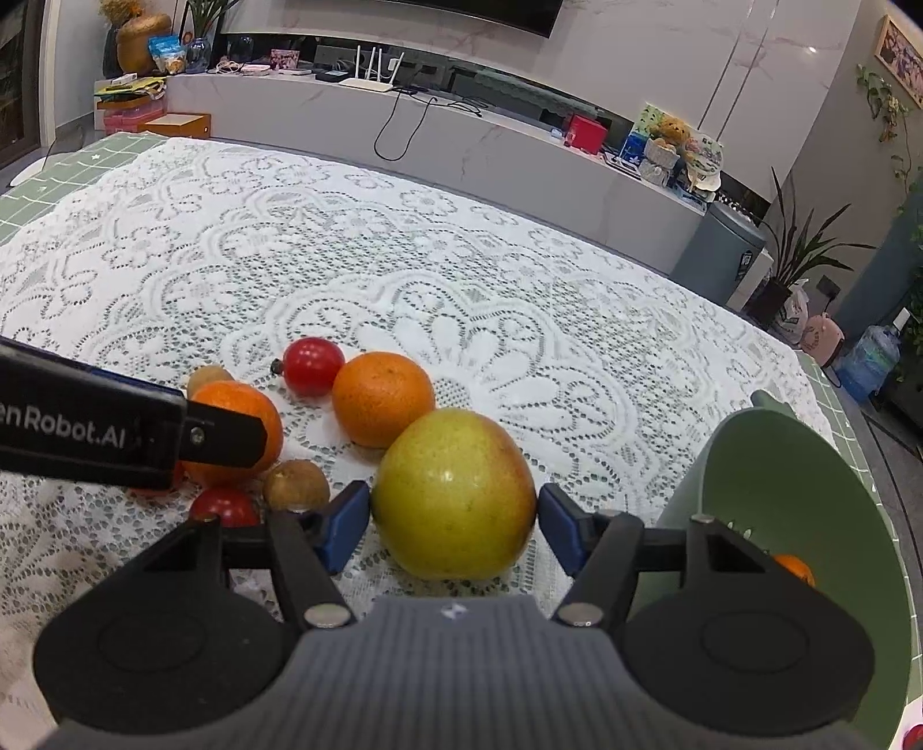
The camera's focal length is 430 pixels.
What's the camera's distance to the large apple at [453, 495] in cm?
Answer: 12.5 centimetres
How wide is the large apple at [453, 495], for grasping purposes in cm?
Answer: 5.3 centimetres
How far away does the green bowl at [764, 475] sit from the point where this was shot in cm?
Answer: 19.9 centimetres
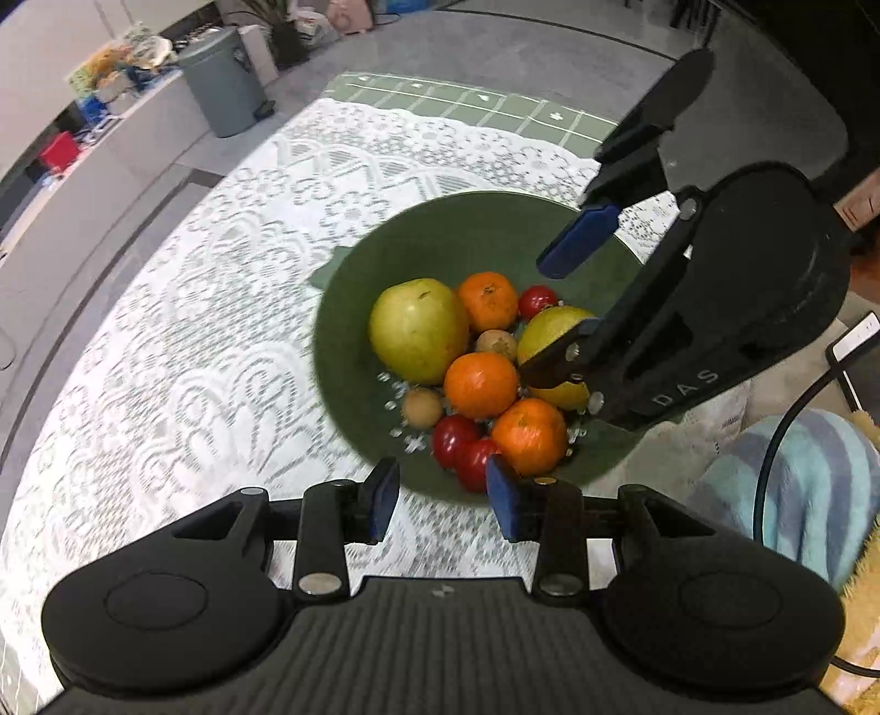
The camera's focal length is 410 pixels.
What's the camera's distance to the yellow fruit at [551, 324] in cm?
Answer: 23.5 centimetres
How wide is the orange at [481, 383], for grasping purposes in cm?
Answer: 4.4 centimetres
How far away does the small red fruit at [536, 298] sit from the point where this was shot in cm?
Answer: 27.7 centimetres
